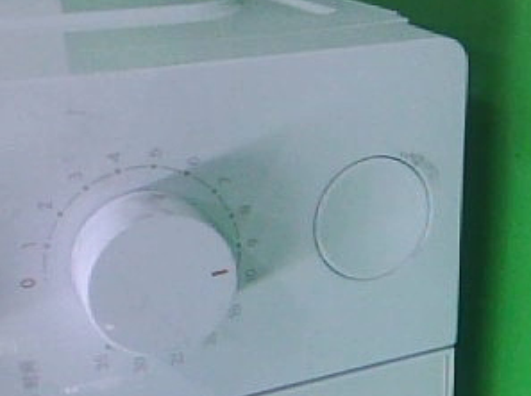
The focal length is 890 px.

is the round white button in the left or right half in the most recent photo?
Right.
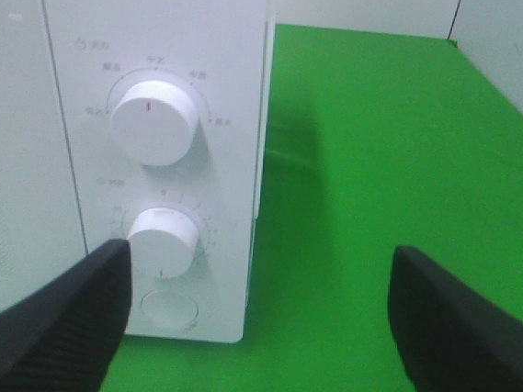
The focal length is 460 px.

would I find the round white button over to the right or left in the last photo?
Left.
